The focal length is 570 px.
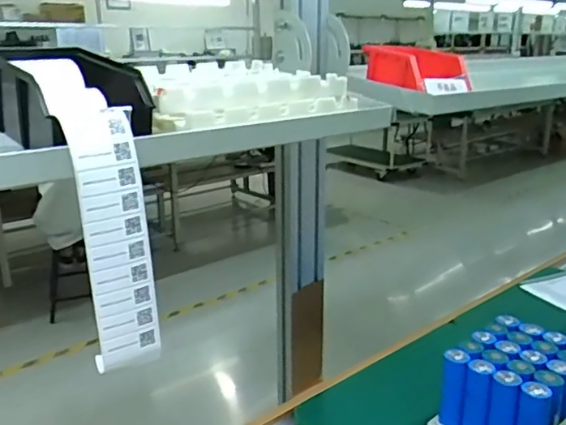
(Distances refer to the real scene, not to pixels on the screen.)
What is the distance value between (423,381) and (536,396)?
0.362m

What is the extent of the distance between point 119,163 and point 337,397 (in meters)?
0.722

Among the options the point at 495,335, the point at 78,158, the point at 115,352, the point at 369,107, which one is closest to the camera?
the point at 78,158

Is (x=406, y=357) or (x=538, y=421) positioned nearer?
(x=538, y=421)

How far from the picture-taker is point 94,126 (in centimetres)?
47.3

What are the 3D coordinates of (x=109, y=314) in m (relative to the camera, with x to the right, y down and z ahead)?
(-0.155, 0.091, 0.506)

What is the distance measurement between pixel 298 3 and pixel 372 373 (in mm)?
718

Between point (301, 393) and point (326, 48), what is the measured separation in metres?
0.611

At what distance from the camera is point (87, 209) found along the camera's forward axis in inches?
18.64

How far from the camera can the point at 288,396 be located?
3.475 feet

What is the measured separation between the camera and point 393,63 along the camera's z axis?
0.864 metres

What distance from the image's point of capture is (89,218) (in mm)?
475

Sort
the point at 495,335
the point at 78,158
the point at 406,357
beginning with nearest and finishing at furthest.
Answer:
1. the point at 78,158
2. the point at 495,335
3. the point at 406,357

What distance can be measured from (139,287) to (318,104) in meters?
0.289

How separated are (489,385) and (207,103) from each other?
0.611 meters

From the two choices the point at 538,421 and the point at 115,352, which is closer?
the point at 115,352

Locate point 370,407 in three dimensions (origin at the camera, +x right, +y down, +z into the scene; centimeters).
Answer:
(15.8, 35.3, 102.5)

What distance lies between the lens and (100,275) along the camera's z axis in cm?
49.0

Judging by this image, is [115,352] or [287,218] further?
[287,218]

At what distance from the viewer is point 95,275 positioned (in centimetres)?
48.8

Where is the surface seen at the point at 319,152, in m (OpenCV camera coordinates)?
(0.062, -0.102, 0.971)

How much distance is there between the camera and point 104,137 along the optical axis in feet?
1.559

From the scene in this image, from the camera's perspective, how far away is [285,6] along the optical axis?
86.1 centimetres
